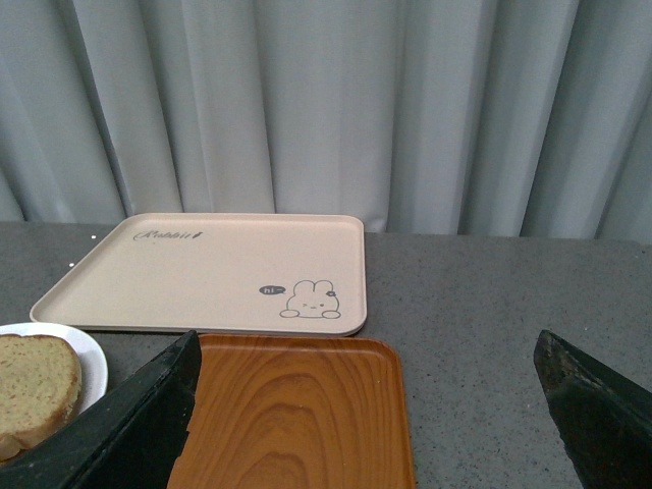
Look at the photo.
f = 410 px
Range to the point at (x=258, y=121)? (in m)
0.567m
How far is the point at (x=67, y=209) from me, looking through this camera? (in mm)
656mm
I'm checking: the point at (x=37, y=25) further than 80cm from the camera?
No
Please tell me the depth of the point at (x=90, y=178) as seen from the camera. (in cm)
62.1cm
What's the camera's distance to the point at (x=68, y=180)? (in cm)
62.4cm
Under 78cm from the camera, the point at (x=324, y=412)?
Yes
